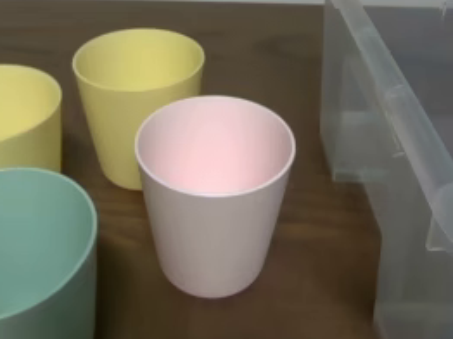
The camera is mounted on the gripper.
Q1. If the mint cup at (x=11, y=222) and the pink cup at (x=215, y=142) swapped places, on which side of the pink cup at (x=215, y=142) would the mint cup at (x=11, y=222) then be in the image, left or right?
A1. Right

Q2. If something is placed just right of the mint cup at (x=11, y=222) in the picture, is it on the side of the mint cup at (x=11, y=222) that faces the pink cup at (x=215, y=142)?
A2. Yes

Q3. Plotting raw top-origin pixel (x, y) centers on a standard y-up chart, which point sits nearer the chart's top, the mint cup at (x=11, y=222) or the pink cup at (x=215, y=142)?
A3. The mint cup

